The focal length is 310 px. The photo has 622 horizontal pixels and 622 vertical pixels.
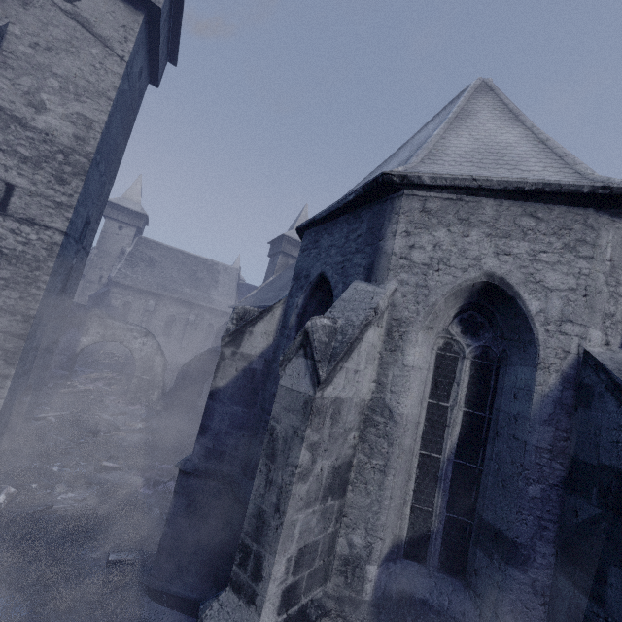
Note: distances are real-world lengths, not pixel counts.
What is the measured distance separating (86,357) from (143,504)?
70.1 feet

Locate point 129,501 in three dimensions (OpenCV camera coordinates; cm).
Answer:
(-457, 479, 784)

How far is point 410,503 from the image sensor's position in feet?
12.8

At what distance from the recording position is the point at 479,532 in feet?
12.1

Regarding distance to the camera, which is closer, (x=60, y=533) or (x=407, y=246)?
(x=407, y=246)

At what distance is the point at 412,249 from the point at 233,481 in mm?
5121

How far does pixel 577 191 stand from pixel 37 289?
37.4ft

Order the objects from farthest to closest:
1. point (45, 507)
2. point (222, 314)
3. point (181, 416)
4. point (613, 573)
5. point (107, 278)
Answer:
1. point (222, 314)
2. point (107, 278)
3. point (181, 416)
4. point (45, 507)
5. point (613, 573)

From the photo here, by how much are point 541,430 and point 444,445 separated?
110cm

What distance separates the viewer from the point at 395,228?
4191 millimetres

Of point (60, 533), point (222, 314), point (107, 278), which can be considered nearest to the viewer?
point (60, 533)

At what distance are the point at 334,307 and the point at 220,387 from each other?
11.2ft

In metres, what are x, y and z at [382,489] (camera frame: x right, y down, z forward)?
(0.85, 2.12, 3.70)

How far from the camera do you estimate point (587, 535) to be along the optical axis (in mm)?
2973

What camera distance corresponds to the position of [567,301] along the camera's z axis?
3.60 metres

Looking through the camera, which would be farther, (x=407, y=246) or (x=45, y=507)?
(x=45, y=507)

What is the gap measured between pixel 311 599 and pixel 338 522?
0.77m

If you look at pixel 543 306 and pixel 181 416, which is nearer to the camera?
pixel 543 306

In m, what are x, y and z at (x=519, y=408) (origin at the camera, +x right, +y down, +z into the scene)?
(2.42, 1.14, 3.62)

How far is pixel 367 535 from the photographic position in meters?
3.66

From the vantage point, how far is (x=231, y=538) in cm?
536

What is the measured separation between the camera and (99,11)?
29.0ft

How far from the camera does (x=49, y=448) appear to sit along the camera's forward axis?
9422mm
